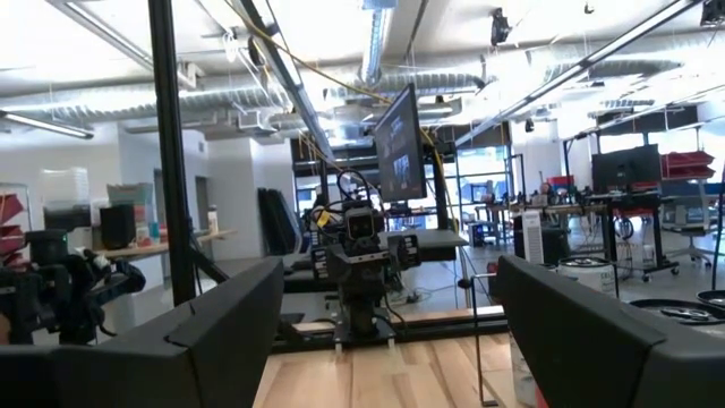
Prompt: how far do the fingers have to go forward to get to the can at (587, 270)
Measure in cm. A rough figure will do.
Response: 27

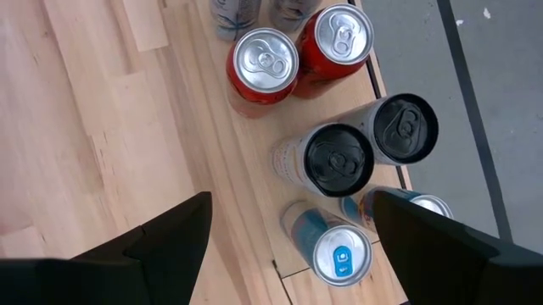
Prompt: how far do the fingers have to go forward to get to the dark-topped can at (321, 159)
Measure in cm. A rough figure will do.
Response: 9

